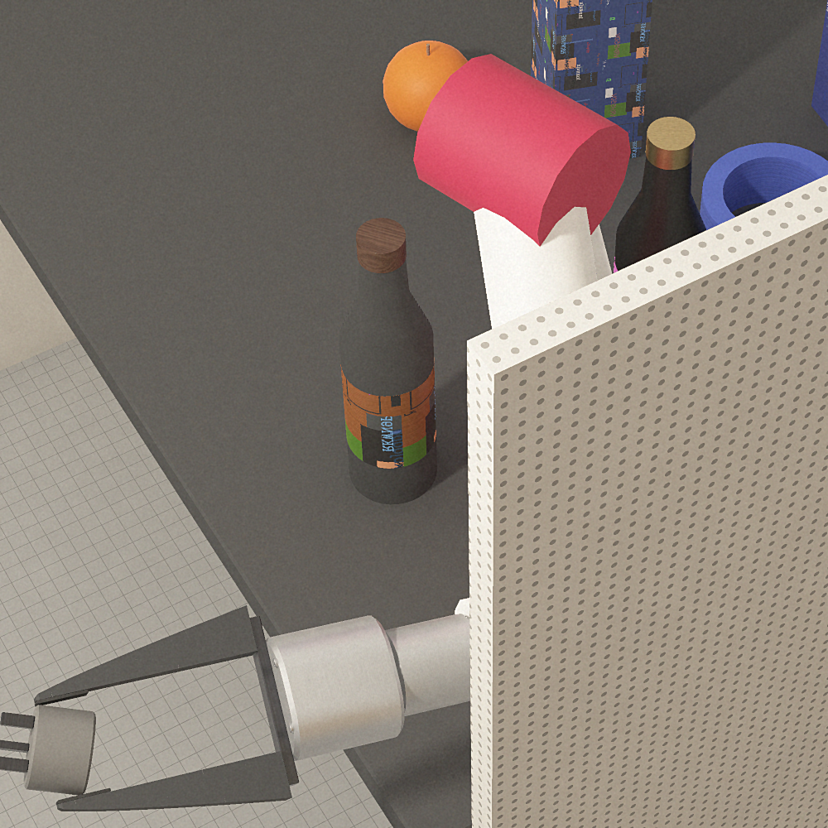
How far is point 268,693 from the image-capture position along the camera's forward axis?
3.791ft

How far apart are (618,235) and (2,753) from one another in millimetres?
1073

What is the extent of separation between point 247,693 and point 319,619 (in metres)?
0.869

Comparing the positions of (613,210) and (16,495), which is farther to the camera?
(16,495)

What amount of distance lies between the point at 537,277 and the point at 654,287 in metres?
0.291

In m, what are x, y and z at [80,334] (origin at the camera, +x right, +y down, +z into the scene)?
(-0.242, -0.057, 1.623)

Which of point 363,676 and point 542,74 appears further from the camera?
point 542,74

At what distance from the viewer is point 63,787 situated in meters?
1.116

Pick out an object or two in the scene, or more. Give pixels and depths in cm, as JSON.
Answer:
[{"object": "bottle", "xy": [387, 374], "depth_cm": 139.8}]

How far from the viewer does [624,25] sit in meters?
1.598

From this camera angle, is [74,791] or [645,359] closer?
[645,359]

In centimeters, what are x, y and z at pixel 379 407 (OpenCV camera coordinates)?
(-2.2, -0.4, 142.5)

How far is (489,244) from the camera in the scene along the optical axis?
1.181 meters

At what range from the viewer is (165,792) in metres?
1.129

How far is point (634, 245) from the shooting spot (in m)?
1.446

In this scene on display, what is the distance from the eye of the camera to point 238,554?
58.35 inches

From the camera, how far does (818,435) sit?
102.6cm

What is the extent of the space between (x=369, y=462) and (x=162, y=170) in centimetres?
36.1
